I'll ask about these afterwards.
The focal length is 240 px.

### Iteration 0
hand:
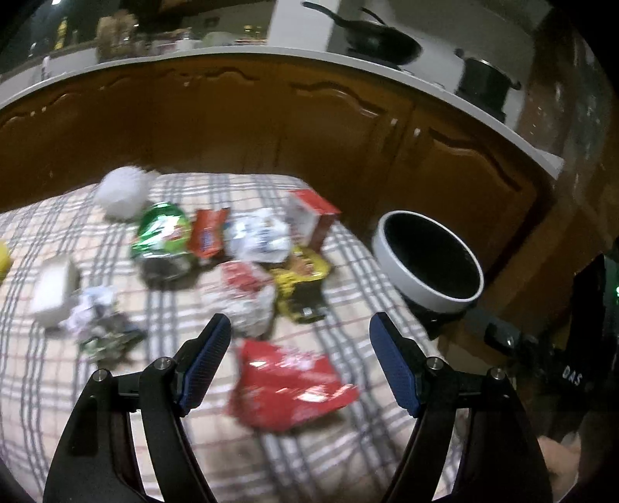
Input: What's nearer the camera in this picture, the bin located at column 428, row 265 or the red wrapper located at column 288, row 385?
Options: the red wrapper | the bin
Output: the red wrapper
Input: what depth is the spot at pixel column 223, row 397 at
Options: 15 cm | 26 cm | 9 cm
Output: 15 cm

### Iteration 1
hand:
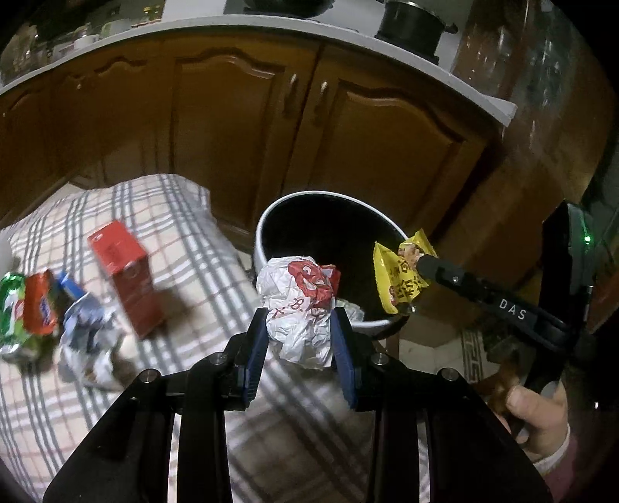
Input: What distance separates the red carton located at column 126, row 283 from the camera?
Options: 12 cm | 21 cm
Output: 12 cm

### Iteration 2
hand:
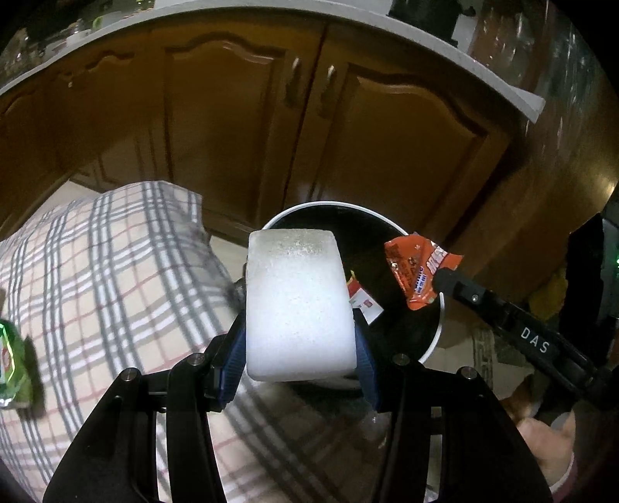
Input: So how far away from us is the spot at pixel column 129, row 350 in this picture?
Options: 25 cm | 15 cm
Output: 15 cm

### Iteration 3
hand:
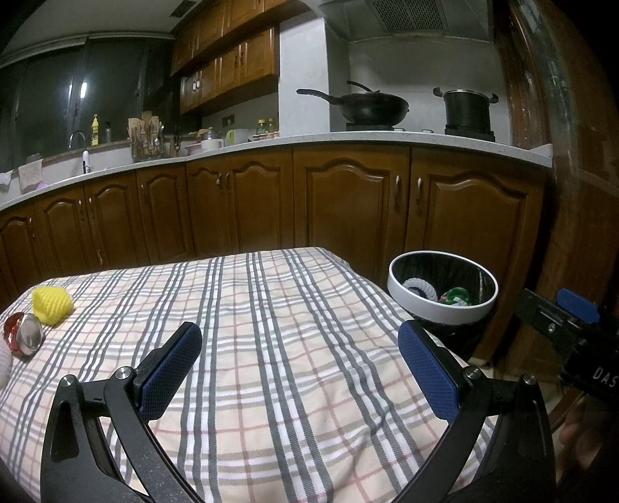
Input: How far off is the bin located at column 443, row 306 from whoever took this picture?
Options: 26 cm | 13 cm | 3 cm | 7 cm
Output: 26 cm
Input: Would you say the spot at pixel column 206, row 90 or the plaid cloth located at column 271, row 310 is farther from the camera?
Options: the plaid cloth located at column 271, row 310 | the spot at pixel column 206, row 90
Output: the spot at pixel column 206, row 90
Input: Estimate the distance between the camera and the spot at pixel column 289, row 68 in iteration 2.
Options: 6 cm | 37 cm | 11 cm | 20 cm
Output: 37 cm
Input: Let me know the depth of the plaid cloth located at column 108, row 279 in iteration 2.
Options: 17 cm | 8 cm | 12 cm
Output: 17 cm
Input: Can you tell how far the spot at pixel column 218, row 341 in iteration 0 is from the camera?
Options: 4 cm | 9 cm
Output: 9 cm
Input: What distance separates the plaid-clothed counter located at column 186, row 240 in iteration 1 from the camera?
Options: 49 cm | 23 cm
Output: 23 cm
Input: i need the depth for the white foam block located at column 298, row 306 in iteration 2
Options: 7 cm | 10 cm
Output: 10 cm
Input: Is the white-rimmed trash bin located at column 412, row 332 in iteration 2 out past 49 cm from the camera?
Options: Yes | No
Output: No
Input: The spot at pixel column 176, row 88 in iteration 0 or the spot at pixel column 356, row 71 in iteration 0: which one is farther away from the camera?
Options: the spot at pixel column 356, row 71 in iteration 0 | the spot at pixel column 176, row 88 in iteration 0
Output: the spot at pixel column 176, row 88 in iteration 0
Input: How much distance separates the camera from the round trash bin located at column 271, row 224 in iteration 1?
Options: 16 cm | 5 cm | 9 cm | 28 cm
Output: 28 cm
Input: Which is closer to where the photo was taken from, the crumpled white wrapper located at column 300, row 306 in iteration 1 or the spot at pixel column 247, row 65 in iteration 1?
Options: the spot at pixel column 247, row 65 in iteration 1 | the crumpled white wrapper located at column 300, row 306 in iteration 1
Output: the crumpled white wrapper located at column 300, row 306 in iteration 1
